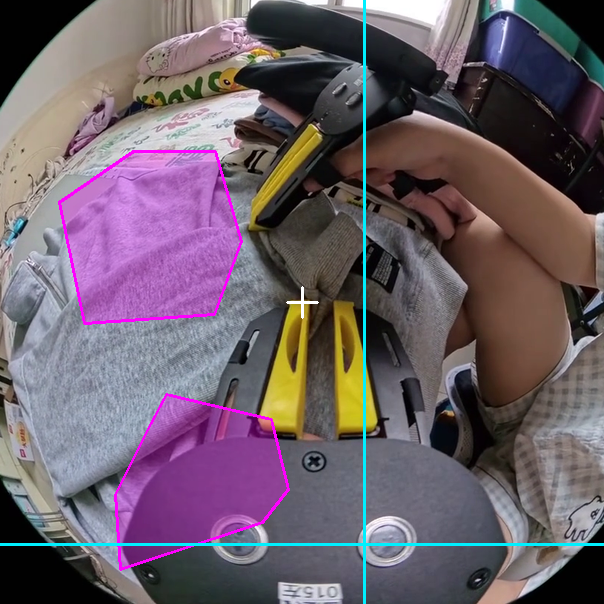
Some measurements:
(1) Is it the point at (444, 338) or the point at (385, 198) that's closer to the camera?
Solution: The point at (444, 338) sits closer.
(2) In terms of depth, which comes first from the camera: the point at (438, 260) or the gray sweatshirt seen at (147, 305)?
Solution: Should be the gray sweatshirt seen at (147, 305).
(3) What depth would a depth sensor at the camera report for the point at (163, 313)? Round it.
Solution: Its depth is about 19cm.
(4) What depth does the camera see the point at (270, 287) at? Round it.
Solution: Somewhere near 20cm.
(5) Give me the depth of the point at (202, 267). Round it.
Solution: Close to 21cm.
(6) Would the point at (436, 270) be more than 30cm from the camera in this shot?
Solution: No
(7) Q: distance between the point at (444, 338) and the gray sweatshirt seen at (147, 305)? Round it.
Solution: Around 33cm, point to point.
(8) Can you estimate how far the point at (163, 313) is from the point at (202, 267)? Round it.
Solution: The distance is about 6cm.
